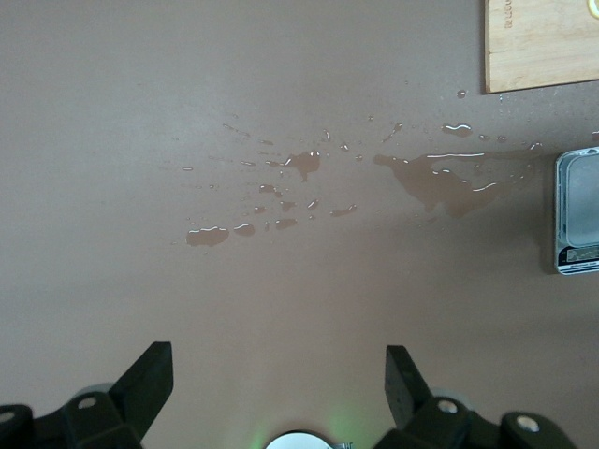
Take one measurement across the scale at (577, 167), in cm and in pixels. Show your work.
Real span ≈ 20.3 cm
Edges: (577, 150), (577, 273)
Span in pixels = 273 − 150 = 123 px
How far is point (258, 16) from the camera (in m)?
0.527
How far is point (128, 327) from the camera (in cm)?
65.3
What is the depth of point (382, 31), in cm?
53.0
